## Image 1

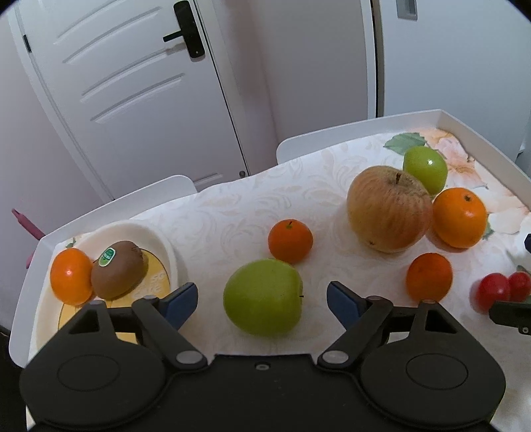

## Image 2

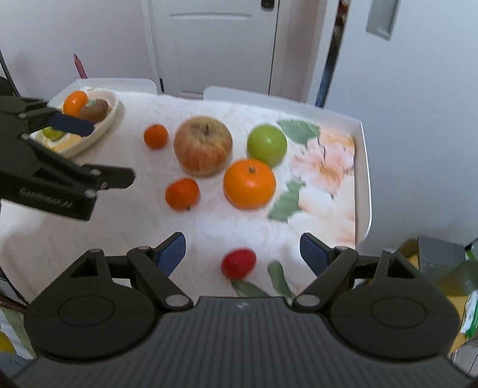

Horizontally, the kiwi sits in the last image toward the left.
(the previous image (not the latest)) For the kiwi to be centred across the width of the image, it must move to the right.
